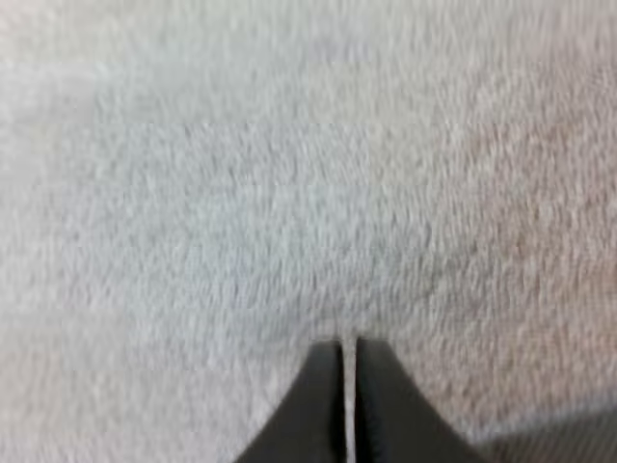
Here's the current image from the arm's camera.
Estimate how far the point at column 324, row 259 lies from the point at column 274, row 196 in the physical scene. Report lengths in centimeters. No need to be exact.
3 cm
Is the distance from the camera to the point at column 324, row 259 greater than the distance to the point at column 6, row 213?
no
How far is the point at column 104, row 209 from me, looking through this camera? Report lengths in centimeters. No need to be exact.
22 cm
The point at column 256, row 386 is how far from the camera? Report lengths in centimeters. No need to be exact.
19 cm
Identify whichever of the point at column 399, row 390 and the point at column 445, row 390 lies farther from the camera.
the point at column 445, row 390
